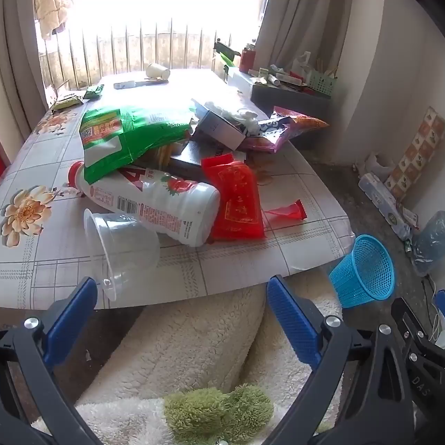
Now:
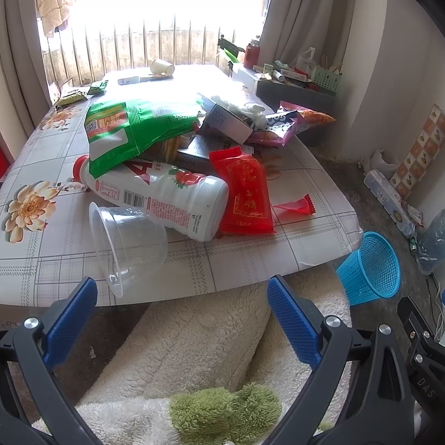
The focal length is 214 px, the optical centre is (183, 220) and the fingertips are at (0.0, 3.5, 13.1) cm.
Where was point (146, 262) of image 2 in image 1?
[139, 267]
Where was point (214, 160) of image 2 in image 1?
[206, 166]
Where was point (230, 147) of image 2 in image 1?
[222, 153]
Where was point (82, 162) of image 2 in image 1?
[77, 167]
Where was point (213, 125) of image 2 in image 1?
[206, 131]
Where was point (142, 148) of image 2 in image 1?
[135, 155]
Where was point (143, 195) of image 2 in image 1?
[136, 201]
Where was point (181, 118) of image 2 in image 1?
[174, 125]
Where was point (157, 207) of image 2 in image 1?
[149, 214]
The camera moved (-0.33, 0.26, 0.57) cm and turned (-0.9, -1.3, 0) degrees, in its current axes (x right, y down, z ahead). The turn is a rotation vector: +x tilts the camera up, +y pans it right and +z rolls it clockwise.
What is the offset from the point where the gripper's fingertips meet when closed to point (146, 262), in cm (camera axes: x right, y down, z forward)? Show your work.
In image 1: (139, 267)
Lens distortion: small
Without the rotation = (139, 267) rotated by (0.9, 1.3, 0) degrees = (144, 263)
Disparity in x = 144 - 146 = -2 px, too small to triangulate
Depth ≈ 18.8 cm
Right of the camera = (x - centre x) × depth / focal length = (146 - 183) × 18.8 / 214 = -3.3 cm
Down from the camera = (y - centre y) × depth / focal length = (262 - 220) × 18.8 / 214 = 3.7 cm
Offset = (right, down, depth) - fingertips = (-3.3, 3.7, 18.8) - (0.0, 3.5, 13.1) = (-3.3, 0.2, 5.7) cm
Is that point where the fingertips would close? no
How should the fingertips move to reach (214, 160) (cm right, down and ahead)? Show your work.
In image 1: (206, 166)
Lens distortion: small
Without the rotation = (206, 166) rotated by (0.9, 1.3, 0) degrees = (211, 162)
Disparity in x = 211 - 214 = -3 px, too small to triangulate
Depth ≈ 23.3 cm
Right of the camera ≈ 3.5 cm
Down from the camera ≈ -6.8 cm
Offset = (right, down, depth) - fingertips = (3.5, -6.8, 23.3) - (0.0, 3.5, 13.1) = (3.5, -10.3, 10.2) cm
Is that point where the fingertips would close? no
